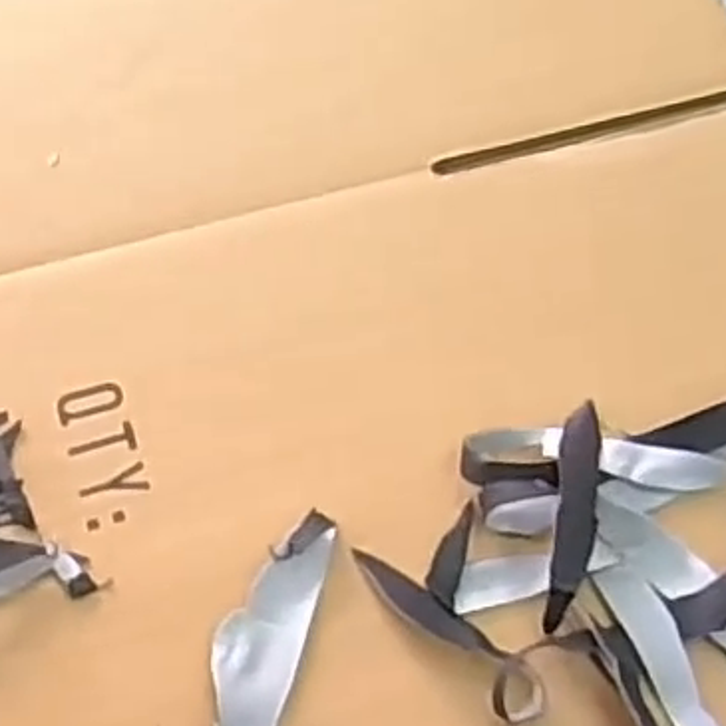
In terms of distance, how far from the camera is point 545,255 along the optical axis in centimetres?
40.3

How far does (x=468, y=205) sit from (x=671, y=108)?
99 millimetres

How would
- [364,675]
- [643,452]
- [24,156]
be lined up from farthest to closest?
[24,156]
[643,452]
[364,675]

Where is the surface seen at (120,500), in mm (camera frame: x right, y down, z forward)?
(-71, 40, 340)

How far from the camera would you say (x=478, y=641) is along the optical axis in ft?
1.074

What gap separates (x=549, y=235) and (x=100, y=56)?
0.593ft

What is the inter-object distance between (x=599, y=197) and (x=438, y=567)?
0.516ft

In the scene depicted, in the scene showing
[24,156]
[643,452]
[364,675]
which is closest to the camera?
[364,675]

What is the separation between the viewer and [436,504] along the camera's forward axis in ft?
1.137

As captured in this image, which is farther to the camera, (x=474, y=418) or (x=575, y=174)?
(x=575, y=174)

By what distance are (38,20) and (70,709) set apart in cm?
25.5

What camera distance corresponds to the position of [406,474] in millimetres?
351

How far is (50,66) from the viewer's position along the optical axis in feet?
1.374

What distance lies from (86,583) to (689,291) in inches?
8.71

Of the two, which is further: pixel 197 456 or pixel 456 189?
pixel 456 189

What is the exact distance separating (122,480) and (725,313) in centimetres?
20.8

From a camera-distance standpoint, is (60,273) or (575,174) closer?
(60,273)

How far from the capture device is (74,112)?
41.0 cm

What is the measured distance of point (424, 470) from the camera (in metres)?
0.352

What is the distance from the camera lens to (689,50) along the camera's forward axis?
45.1 centimetres

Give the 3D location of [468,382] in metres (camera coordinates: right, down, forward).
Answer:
(0.033, 0.006, 0.369)

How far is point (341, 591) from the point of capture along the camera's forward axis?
33.2cm

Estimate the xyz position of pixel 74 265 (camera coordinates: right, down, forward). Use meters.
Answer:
(-0.096, -0.032, 0.377)
